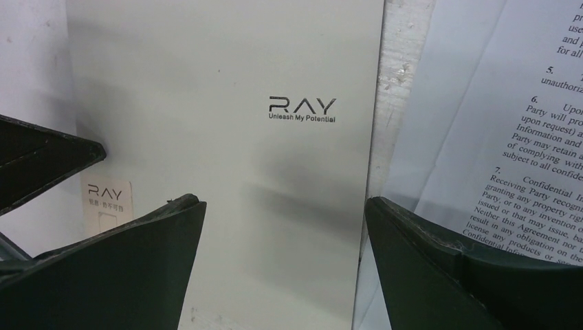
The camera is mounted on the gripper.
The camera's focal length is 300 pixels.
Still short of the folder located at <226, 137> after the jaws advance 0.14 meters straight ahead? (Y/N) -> N
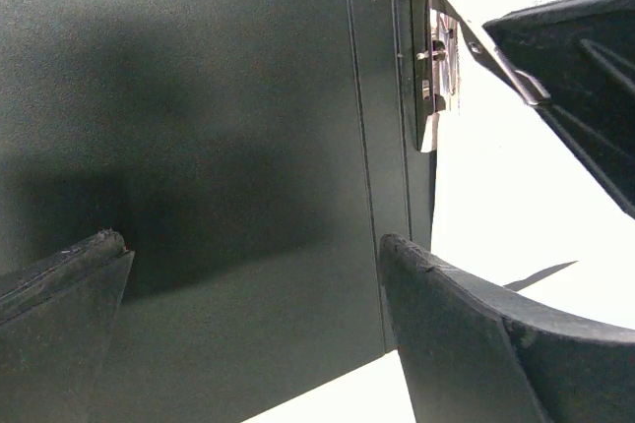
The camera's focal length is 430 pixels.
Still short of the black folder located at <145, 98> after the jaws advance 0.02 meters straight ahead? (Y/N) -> Y
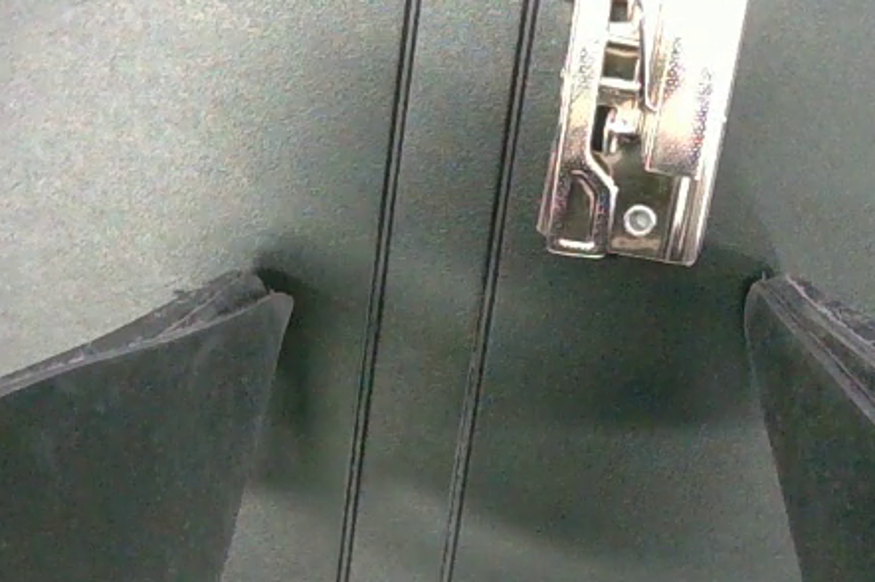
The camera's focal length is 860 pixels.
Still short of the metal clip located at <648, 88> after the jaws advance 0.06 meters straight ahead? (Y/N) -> N
